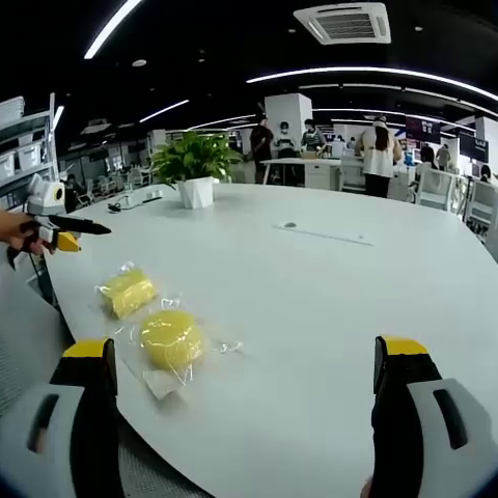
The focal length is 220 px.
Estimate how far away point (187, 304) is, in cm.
34.5
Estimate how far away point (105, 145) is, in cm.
507.7
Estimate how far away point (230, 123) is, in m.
5.652
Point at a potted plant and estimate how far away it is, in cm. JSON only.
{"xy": [189, 163], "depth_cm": 75.5}
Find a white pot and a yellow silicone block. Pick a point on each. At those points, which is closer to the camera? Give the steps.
White pot: pixel (196, 192), depth ≈ 85.6 cm
Yellow silicone block: pixel (171, 334), depth ≈ 23.2 cm
Depths: 23.2 < 85.6
Answer: yellow silicone block
